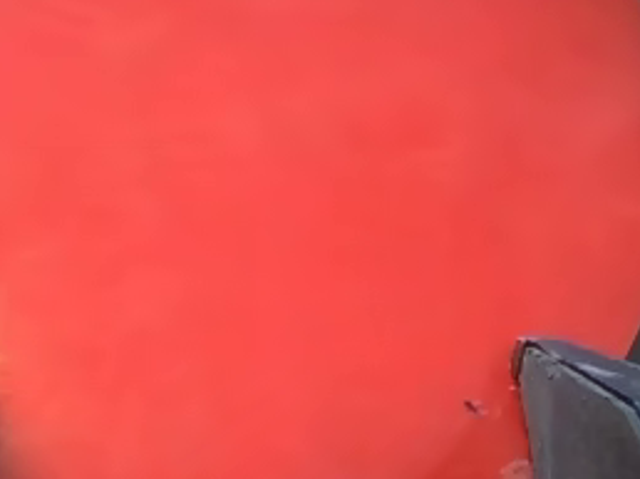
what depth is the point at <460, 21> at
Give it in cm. 15
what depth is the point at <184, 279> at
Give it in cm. 13
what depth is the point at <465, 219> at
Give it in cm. 14
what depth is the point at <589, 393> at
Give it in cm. 11
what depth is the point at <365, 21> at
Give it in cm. 15
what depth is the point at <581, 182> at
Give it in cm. 14
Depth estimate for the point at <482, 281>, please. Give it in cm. 13
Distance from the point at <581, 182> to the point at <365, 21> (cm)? 4
